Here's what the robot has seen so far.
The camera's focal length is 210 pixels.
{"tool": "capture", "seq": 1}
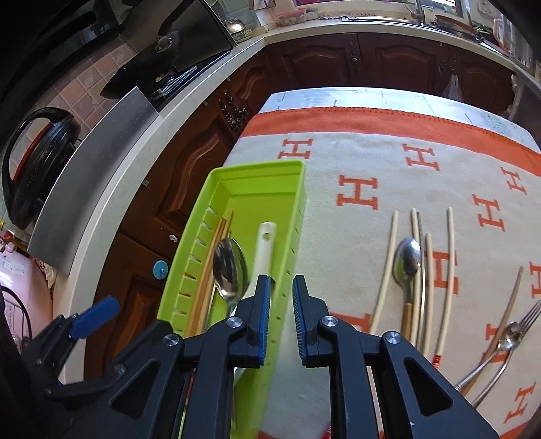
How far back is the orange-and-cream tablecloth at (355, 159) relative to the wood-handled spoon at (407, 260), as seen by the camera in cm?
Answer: 7.8
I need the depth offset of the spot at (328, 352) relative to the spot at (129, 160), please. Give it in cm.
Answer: -19.0
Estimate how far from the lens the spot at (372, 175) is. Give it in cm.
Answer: 22.1
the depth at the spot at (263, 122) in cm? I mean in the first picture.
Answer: 34.0
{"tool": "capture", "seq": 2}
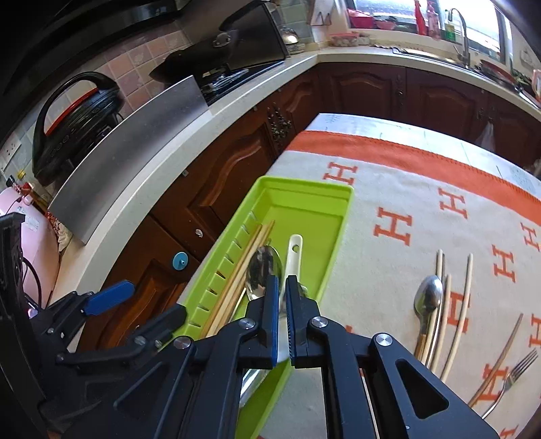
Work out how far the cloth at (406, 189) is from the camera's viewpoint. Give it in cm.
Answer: 24.3
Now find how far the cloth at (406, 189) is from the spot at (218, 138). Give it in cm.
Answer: 34.1
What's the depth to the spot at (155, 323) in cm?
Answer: 10.6
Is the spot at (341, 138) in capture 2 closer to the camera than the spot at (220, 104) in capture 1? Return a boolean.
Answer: true
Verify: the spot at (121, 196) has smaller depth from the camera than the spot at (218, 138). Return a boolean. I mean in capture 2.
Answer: true
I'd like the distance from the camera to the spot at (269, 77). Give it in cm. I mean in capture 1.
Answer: 64.7
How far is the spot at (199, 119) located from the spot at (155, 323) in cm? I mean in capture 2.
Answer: 36.4
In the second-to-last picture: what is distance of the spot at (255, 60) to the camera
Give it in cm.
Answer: 53.6
